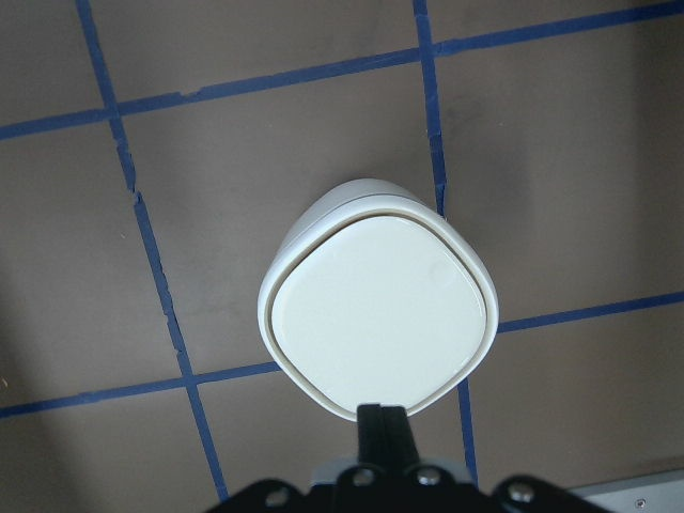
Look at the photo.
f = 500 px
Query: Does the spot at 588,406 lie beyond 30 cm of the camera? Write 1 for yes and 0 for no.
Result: 1
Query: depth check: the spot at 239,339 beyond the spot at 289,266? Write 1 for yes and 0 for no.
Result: 1
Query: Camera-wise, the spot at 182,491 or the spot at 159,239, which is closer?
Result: spot at 159,239
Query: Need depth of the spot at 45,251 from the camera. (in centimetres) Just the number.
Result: 41.0
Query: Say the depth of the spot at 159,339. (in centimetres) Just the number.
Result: 43.5
